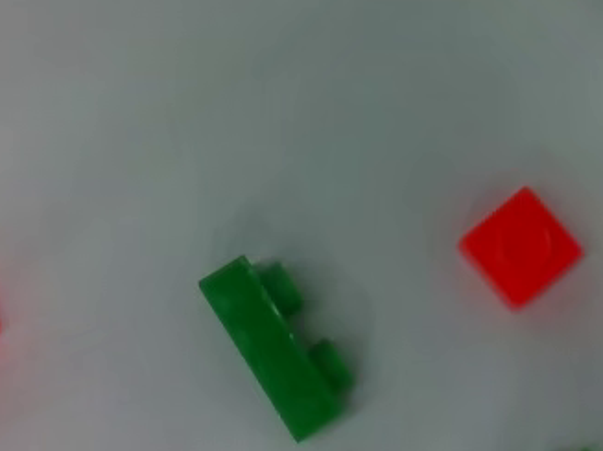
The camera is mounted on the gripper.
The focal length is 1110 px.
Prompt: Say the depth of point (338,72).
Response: 20.6cm

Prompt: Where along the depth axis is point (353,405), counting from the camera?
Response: 19.8cm

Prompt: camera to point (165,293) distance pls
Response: 20.3cm

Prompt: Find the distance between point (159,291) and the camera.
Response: 20.3cm

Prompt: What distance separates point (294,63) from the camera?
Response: 20.7cm

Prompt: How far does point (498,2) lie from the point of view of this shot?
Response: 20.6cm

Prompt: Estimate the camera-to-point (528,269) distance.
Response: 19.1cm

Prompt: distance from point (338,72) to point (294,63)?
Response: 0.8cm

